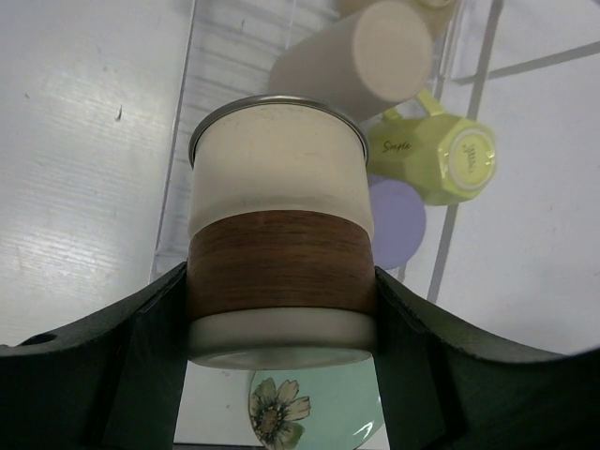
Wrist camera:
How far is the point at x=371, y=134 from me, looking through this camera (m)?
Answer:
0.34 m.
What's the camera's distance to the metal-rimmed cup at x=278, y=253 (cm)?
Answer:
10 cm.
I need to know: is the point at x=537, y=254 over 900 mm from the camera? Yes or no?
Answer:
No.
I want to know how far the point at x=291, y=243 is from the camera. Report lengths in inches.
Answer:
4 in.
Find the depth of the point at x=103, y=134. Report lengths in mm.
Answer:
326 mm.
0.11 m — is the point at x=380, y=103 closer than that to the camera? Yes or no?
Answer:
No.
